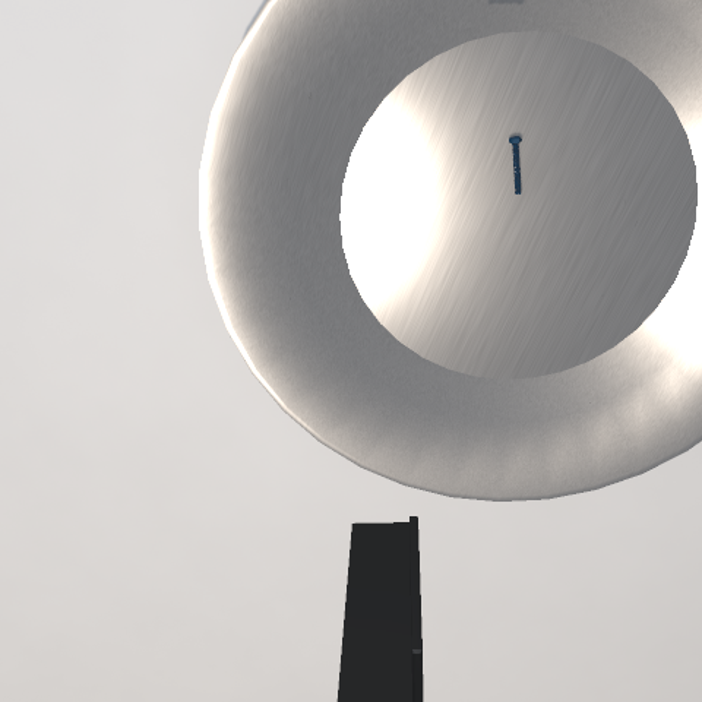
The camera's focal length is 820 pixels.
- How much more forward travel do the fingers need to be level with the bolt at column 516, row 160? [centimetres]
- Approx. 23.7cm.
- Distance from the jaw tips to the plate at column 553, row 281 along the approach axis? [centimetres]
- Approximately 24.0cm.
- With 60cm more along my pointing direction, would I still be short of the surface at column 236, row 439?
- No.
